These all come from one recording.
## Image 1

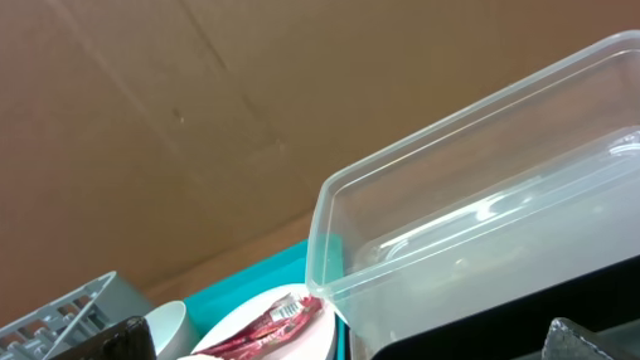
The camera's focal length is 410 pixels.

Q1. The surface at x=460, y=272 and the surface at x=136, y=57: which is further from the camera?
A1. The surface at x=136, y=57

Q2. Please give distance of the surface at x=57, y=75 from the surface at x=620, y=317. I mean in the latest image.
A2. 69.9 cm

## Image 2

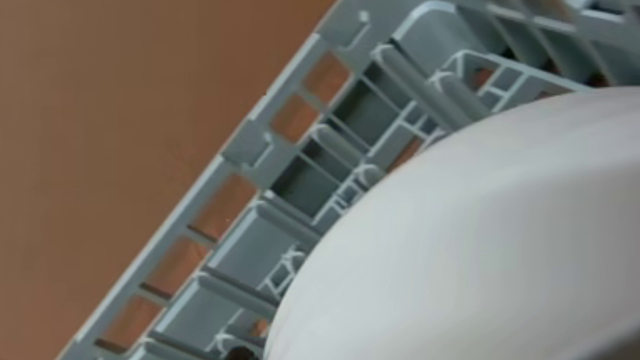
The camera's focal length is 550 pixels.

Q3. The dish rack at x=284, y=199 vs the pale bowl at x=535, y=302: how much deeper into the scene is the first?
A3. 29.6 cm

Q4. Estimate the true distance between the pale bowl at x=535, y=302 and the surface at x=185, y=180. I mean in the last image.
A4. 46.0 cm

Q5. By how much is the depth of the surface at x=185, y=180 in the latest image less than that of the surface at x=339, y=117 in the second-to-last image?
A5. 9.2 cm

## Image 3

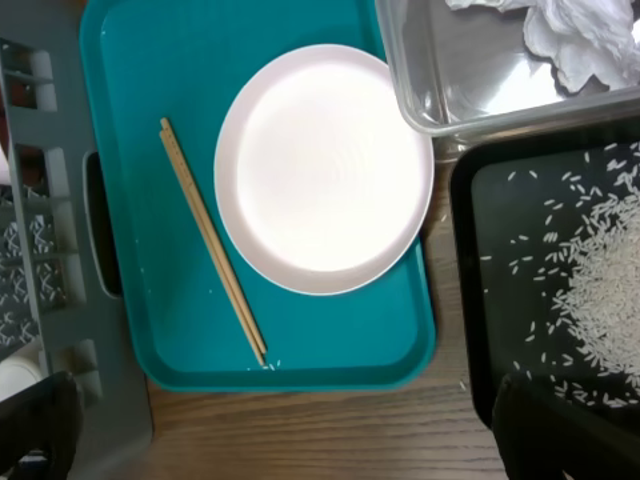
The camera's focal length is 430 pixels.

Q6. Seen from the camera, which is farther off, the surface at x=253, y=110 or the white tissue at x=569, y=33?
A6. The surface at x=253, y=110

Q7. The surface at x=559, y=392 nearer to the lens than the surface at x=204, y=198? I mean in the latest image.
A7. Yes

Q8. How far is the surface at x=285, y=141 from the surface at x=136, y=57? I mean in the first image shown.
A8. 23.1 cm

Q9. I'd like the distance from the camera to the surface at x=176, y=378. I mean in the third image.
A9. 42.5 cm

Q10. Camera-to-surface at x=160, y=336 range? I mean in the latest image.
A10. 43.5 cm

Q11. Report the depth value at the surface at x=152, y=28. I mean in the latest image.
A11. 40.7 cm

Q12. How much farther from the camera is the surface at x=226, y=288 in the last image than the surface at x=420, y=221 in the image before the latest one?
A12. 30.7 cm

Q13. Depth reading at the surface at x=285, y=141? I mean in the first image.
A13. 61.7 cm

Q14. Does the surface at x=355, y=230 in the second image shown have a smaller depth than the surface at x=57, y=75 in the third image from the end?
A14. Yes

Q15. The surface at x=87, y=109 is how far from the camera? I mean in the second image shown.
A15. 44.1 cm

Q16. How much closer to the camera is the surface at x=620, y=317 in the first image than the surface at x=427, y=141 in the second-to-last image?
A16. 12.2 cm

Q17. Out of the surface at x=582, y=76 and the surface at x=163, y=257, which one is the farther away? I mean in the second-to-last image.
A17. The surface at x=163, y=257

